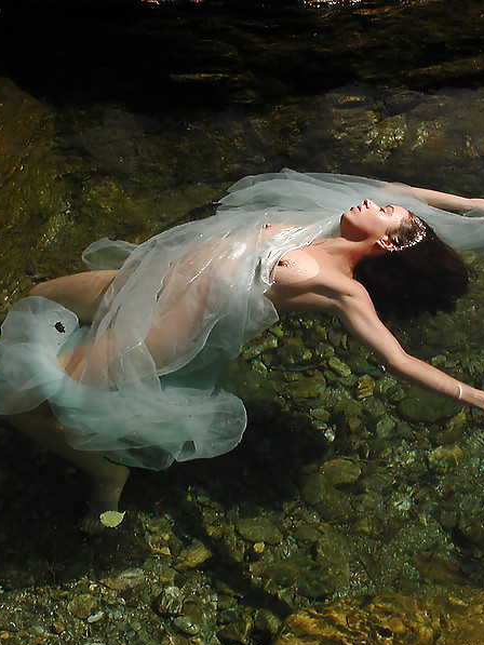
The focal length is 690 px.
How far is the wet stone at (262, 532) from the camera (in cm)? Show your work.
Edge pixels: (236, 528), (281, 533)
Actual size ≈ 25.9 cm
Size in the image = √((281 − 236)² + (533 − 528)²) = 45 px
Depth = focal length × actual size ÷ size in the image = 690 × 25.9 ÷ 45 = 397.1 cm
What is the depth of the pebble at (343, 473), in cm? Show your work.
Edge pixels: (320, 473), (360, 467)
Actual size ≈ 24.7 cm
Size in the image = √((360 − 320)² + (473 − 467)²) = 40 px
Depth = focal length × actual size ÷ size in the image = 690 × 24.7 ÷ 40 = 426.1 cm
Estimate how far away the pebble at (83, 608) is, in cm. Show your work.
Edge pixels: (68, 606), (98, 606)
Actual size ≈ 15.1 cm
Size in the image = 98 − 68 = 30 px
Depth = focal length × actual size ÷ size in the image = 690 × 15.1 ÷ 30 = 347.3 cm
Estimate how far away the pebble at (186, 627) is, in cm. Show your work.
Edge pixels: (174, 626), (199, 626)
Actual size ≈ 12.7 cm
Size in the image = 199 − 174 = 25 px
Depth = focal length × actual size ÷ size in the image = 690 × 12.7 ÷ 25 = 350.5 cm
